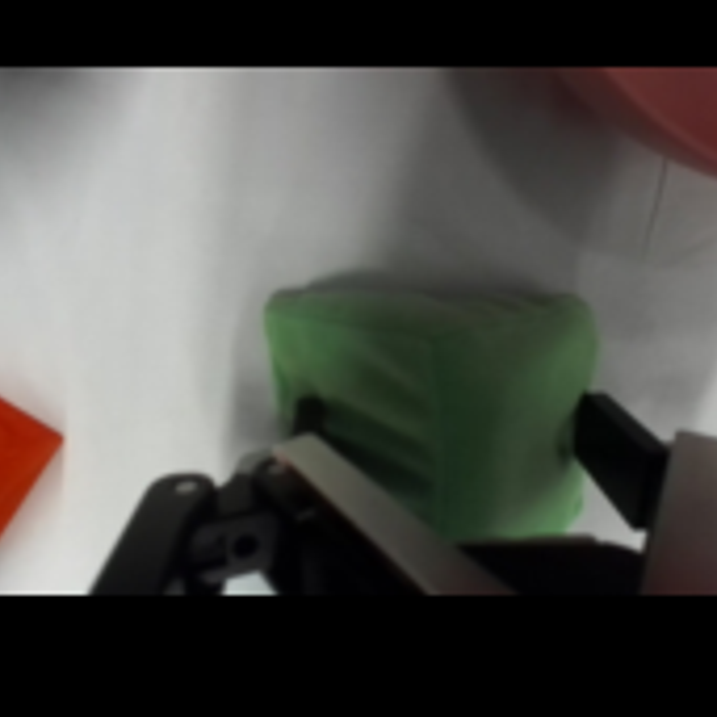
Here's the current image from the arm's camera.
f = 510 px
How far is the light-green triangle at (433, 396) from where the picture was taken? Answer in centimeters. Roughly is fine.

Roughly 12 centimeters from the viewpoint.

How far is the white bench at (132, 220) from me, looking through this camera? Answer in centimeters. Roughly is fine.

The white bench at (132, 220) sits about 15 centimeters away.

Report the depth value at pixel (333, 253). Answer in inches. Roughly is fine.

About 6 inches from the camera.

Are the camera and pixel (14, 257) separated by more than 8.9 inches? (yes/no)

No.

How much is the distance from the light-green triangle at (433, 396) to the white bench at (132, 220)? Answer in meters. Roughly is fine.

approx 0.10 meters

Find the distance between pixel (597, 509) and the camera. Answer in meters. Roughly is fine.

Approximately 0.18 meters.

